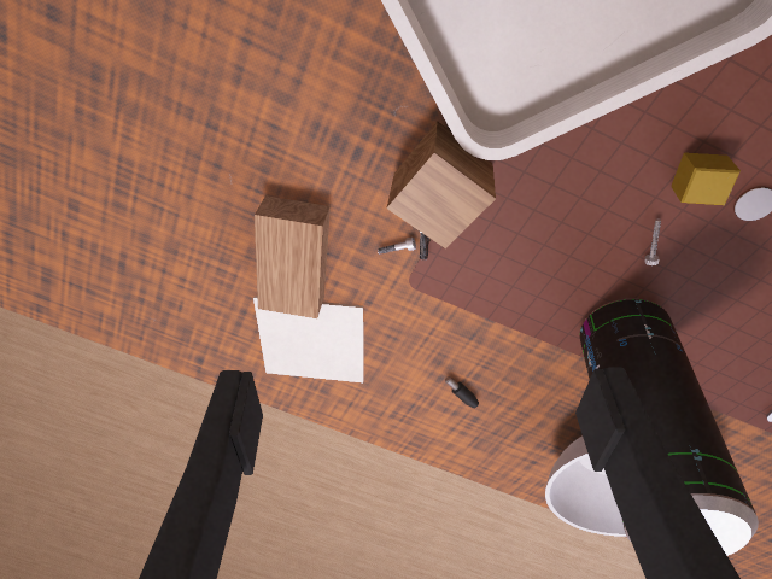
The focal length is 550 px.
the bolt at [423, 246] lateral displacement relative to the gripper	1.6 cm right
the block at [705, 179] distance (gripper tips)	20.4 cm
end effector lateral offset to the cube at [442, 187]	2.0 cm right
